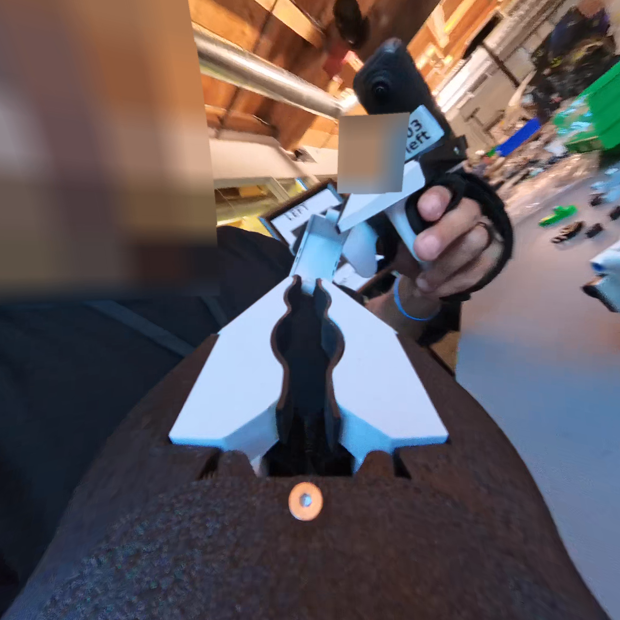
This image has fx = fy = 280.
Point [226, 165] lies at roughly 297.8 centimetres from the camera.
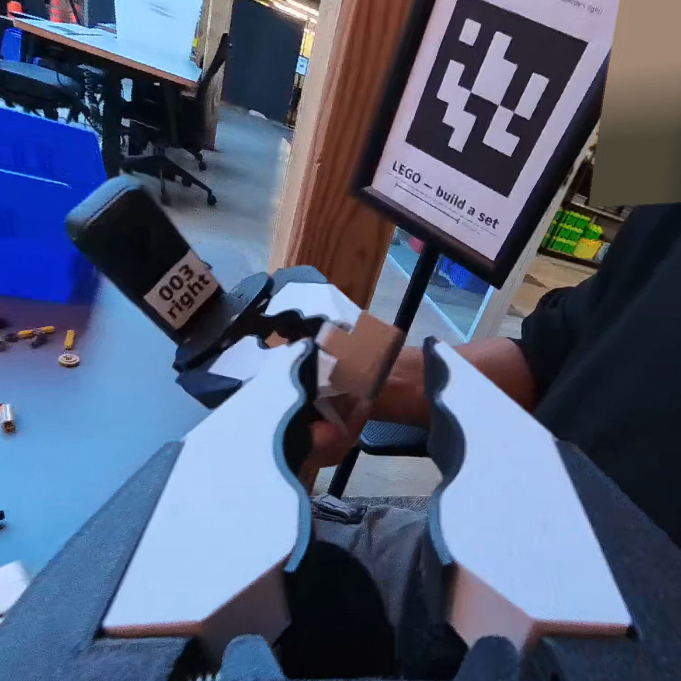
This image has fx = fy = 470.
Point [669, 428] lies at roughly 23.5 centimetres from the camera.
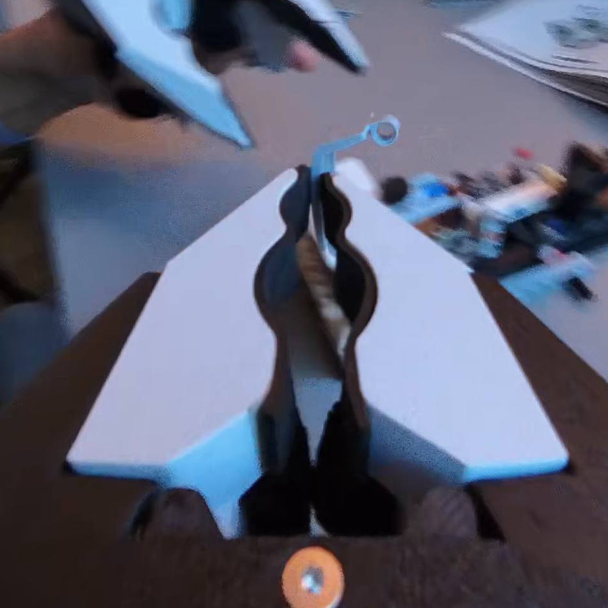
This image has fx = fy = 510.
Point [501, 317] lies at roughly 8.6 centimetres from the camera.
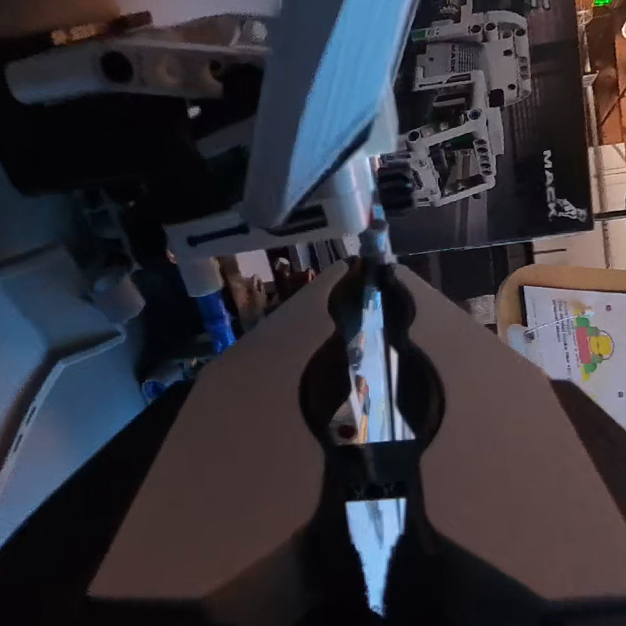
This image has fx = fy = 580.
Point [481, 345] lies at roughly 10.0 centimetres from the camera.
